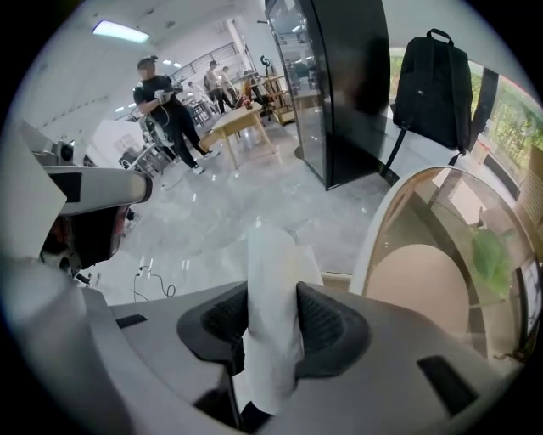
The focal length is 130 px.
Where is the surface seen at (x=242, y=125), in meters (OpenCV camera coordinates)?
(-0.292, -0.866, 1.051)

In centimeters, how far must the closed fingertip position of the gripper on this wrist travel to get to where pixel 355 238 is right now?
63.4

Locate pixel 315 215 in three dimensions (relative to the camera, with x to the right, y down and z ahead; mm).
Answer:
(245, -10, 733)

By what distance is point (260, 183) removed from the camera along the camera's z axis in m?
1.07

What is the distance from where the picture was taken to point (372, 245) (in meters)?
0.13

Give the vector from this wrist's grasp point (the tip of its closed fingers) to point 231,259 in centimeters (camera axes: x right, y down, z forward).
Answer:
(-24.8, 20.5, 63.6)

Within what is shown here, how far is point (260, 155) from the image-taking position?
4.612ft

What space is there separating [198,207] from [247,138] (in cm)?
152.9

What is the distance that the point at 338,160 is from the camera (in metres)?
0.63

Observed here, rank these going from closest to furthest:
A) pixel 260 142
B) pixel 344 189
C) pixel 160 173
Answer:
pixel 344 189, pixel 260 142, pixel 160 173

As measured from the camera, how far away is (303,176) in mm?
963

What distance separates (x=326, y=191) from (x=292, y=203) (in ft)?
0.79

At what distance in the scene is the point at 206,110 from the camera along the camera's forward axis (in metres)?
3.34

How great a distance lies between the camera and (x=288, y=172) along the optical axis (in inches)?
41.12

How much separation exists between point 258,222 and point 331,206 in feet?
1.54

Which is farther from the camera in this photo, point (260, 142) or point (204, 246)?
point (260, 142)

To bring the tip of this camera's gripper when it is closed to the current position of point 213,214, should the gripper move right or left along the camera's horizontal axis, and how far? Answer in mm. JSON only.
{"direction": "left", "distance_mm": 505}

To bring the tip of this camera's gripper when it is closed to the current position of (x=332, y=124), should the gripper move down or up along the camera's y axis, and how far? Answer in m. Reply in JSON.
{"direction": "up", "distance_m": 0.468}

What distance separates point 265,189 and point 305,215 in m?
0.42

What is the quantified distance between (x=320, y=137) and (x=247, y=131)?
2.28 m

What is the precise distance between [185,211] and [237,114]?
1180 mm

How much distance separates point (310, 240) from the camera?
25.80 inches

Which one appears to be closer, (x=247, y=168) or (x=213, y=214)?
(x=213, y=214)

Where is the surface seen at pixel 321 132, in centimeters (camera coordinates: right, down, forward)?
(23.6, -41.1, 53.6)

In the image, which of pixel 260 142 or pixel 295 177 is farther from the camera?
pixel 260 142

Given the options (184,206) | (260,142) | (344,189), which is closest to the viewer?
(344,189)

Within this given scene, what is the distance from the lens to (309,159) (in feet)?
2.92
